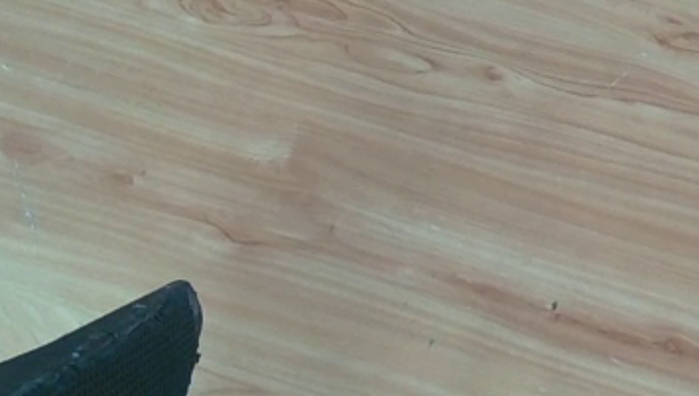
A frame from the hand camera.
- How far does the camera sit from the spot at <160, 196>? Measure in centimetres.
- 40.4 cm.
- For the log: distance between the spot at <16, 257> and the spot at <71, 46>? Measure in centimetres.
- 10.7 cm.
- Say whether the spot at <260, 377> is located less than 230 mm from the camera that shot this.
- No.
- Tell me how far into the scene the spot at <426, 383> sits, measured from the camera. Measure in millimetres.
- 369 mm.
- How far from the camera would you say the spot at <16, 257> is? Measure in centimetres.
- 39.5 cm.
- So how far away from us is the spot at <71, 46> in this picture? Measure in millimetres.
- 433 mm.
